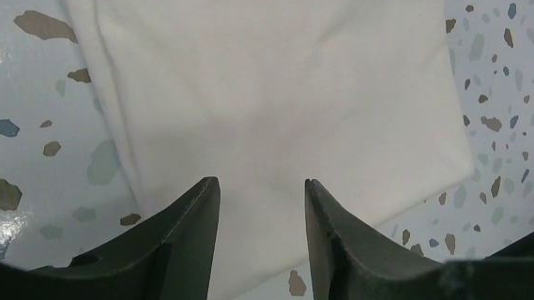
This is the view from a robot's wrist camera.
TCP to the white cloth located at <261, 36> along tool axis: 0.111 metres.
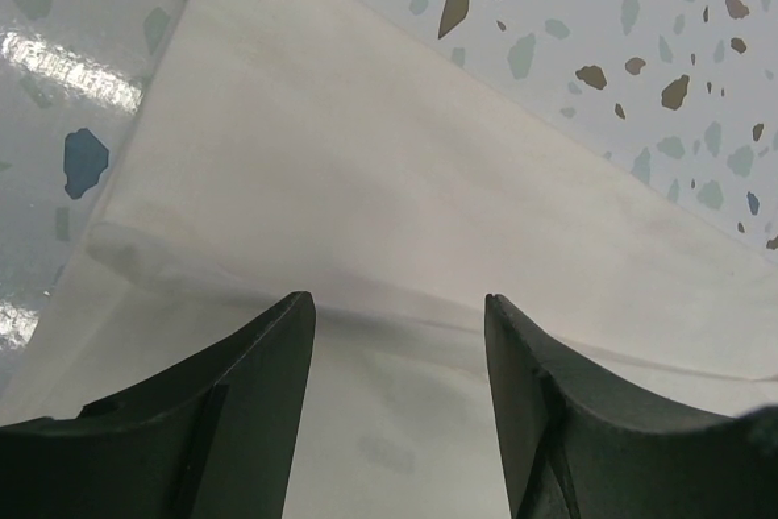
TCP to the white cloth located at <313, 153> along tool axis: 0.065 metres.
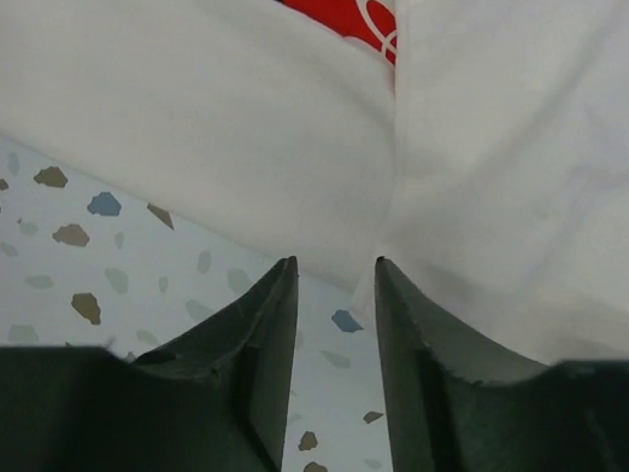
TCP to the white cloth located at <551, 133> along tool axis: 0.066 metres.
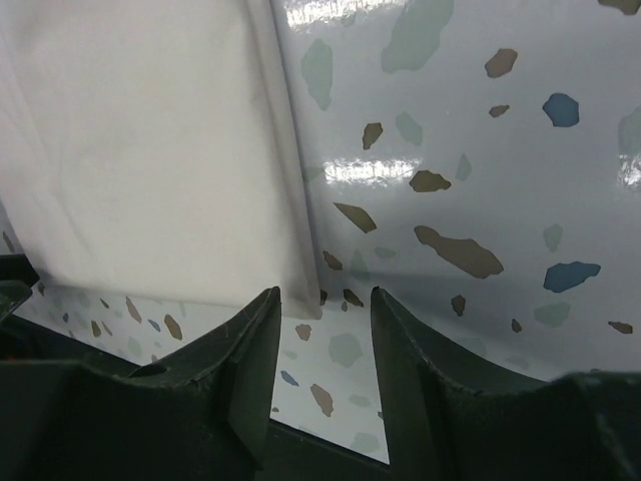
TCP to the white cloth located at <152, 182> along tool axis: 0.058 metres.
